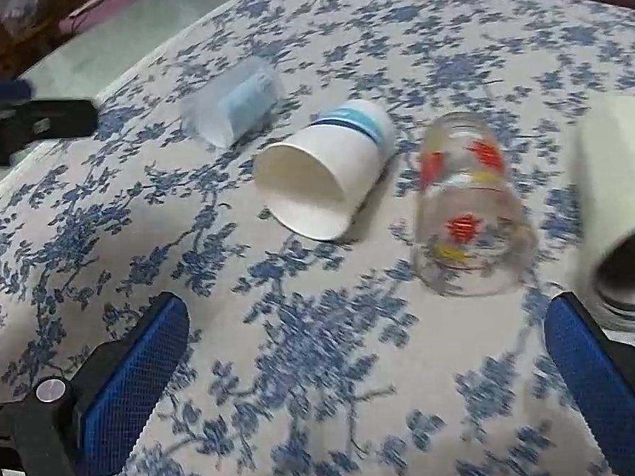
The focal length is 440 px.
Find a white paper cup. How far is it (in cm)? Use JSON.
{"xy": [315, 179], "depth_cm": 25.9}
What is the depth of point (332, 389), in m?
0.204
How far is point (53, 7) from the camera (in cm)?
136.2
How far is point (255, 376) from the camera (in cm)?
21.2
